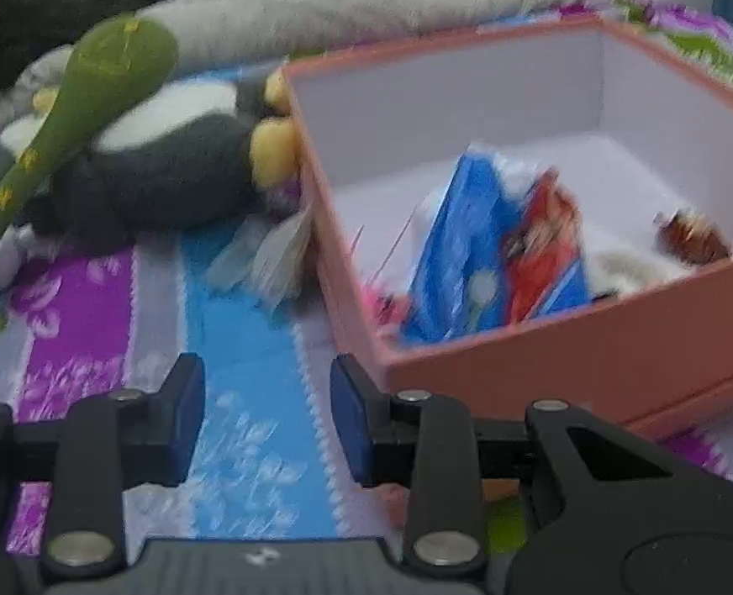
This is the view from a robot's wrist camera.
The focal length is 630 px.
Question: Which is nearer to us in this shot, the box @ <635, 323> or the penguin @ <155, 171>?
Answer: The box

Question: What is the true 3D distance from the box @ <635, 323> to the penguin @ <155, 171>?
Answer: 345 millimeters

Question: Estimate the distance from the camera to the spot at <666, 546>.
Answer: 59 millimeters

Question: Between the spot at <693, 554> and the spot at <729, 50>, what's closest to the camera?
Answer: The spot at <693, 554>

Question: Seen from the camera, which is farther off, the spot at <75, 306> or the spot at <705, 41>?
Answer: The spot at <705, 41>

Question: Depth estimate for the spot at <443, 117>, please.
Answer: 535 millimeters

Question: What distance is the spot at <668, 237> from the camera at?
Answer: 419 millimeters

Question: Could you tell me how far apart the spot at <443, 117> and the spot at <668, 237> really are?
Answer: 226 millimeters

